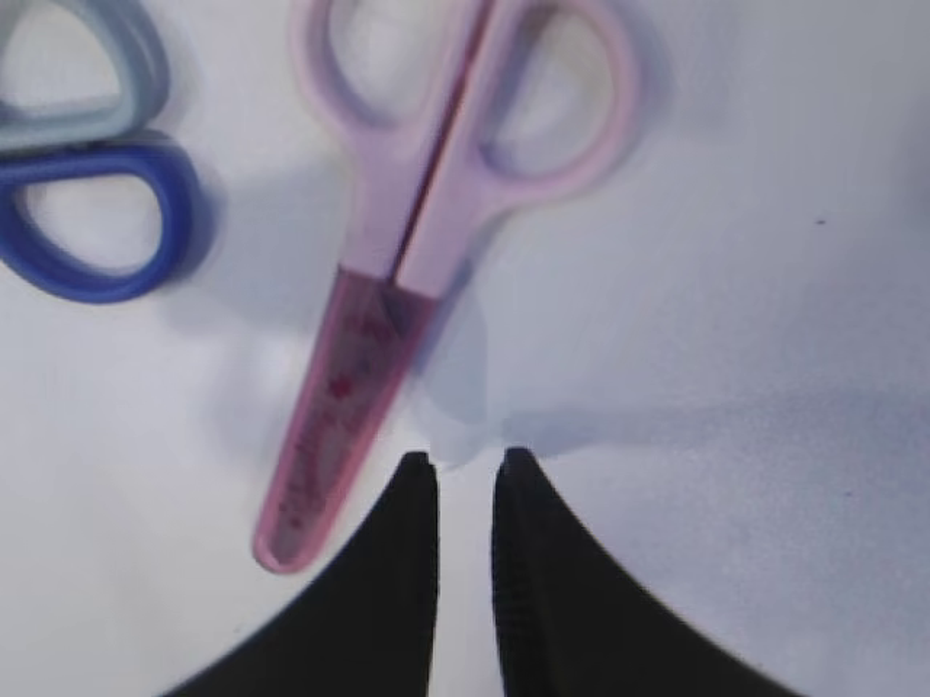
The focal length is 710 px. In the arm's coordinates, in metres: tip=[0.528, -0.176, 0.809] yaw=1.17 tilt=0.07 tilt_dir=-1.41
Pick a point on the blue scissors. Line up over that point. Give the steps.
Blue scissors: at (47, 148)
Going straight down, the gripper lands at: (464, 425)
Offset right in the picture ≈ -0.067 m
Offset up in the picture ≈ 0.050 m
Picture right, in the arm's axes = (cos(yaw), sin(yaw)) = (cos(1.17), sin(1.17)) = (0.390, 0.921)
Picture up, in the arm's axes = (-sin(yaw), cos(yaw)) = (-0.921, 0.390)
Move = offset right × picture right + offset up × picture up = -0.067 × (0.390, 0.921) + 0.050 × (-0.921, 0.390) = (-0.072, -0.042) m
New position = tip + move = (0.528, -0.176) + (-0.072, -0.042) = (0.456, -0.218) m
Distance to move = √((-0.072)² + (-0.042)²) = 0.083 m
Already lined up (within 0.02 m)? 0.083 ≥ 0.02, so no
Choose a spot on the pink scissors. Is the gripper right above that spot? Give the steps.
Pink scissors: at (430, 188)
Going straight down, the gripper lands at: (464, 425)
Offset right in the picture ≈ -0.006 m
Offset up in the picture ≈ 0.043 m
Picture right, in the arm's axes = (cos(yaw), sin(yaw)) = (cos(1.17), sin(1.17)) = (0.390, 0.921)
Picture up, in the arm's axes = (-sin(yaw), cos(yaw)) = (-0.921, 0.390)
Move = offset right × picture right + offset up × picture up = -0.006 × (0.390, 0.921) + 0.043 × (-0.921, 0.390) = (-0.042, 0.011) m
New position = tip + move = (0.528, -0.176) + (-0.042, 0.011) = (0.486, -0.165) m
Distance to move = √((-0.042)² + 0.011²) = 0.043 m
Lined up (within 0.02 m)? 0.043 ≥ 0.02, so no
